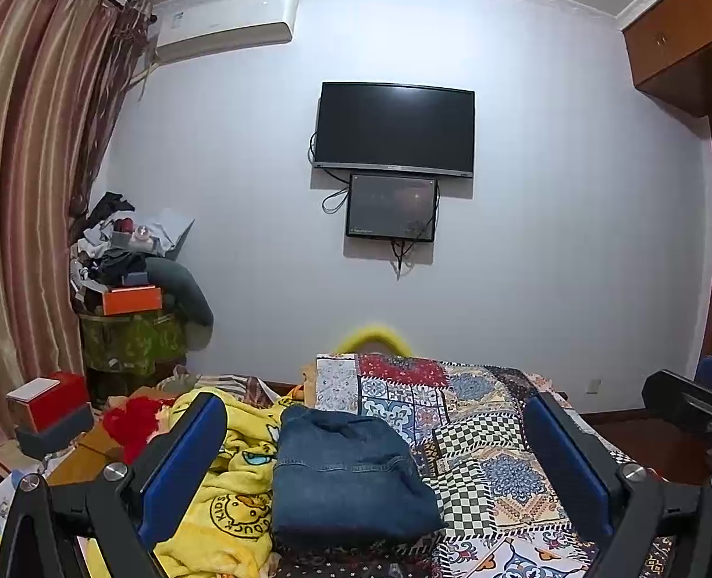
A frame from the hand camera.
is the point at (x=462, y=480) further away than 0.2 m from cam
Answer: Yep.
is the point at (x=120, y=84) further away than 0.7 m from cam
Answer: Yep.
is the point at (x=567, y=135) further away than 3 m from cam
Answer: Nope.
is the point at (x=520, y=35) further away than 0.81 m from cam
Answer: Yep.
